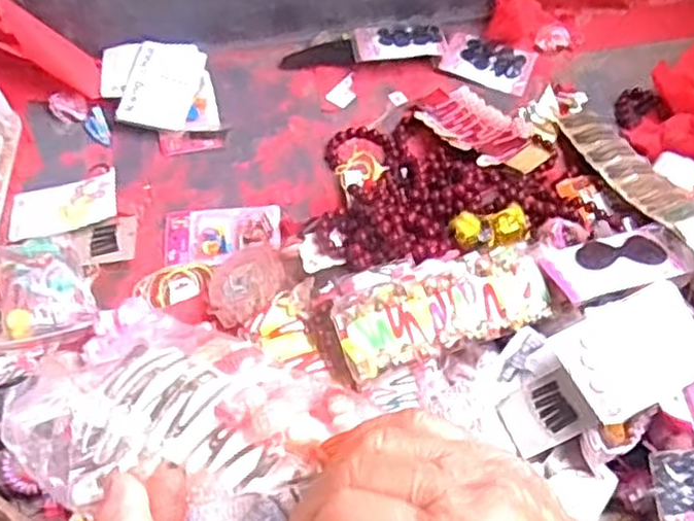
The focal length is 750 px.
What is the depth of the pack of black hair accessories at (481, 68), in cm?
106.7
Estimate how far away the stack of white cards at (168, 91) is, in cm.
99.7
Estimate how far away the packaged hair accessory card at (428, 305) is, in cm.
77.2
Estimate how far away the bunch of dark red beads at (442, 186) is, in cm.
91.0
